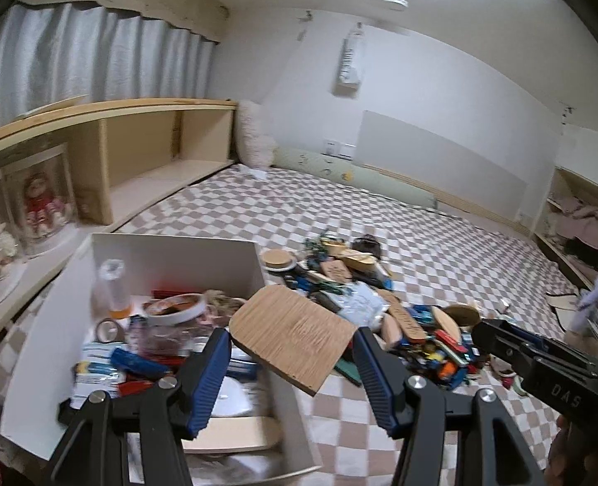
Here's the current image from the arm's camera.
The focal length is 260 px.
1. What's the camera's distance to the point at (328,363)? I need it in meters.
approx. 0.102 m
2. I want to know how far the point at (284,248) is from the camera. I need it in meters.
approx. 0.625 m
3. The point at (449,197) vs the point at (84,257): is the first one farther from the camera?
yes
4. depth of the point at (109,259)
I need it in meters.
approx. 0.291 m
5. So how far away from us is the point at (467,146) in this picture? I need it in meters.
approx. 1.135 m
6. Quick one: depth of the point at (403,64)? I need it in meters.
approx. 1.013 m
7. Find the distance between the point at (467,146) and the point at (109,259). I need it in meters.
approx. 1.592 m
